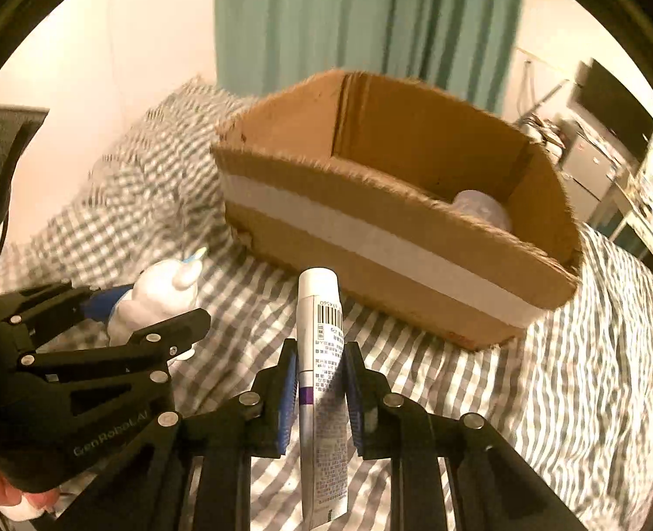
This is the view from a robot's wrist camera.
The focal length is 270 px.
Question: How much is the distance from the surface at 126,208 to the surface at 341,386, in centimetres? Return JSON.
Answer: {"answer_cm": 39.9}

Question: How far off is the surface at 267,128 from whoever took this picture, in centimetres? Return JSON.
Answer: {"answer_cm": 22.4}

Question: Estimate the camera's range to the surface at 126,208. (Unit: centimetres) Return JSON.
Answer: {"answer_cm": 31.4}

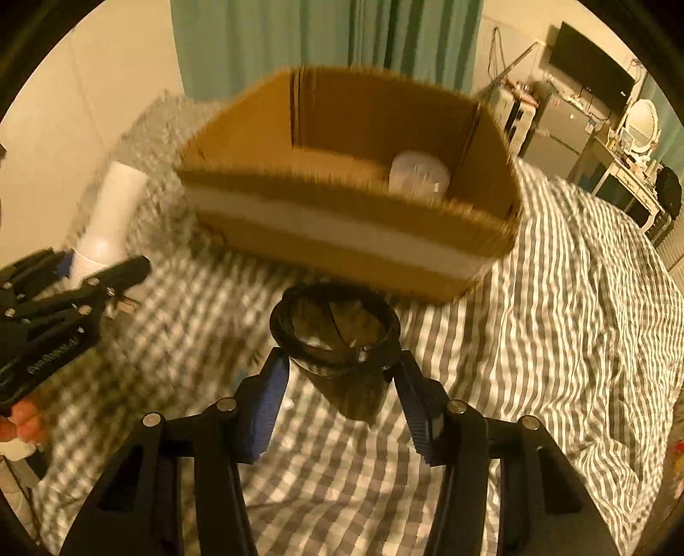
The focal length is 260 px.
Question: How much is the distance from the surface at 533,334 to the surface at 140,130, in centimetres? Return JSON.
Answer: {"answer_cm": 93.1}

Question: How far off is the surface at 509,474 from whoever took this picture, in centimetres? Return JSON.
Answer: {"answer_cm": 5.3}

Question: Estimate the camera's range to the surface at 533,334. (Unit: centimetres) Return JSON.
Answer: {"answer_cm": 26.4}

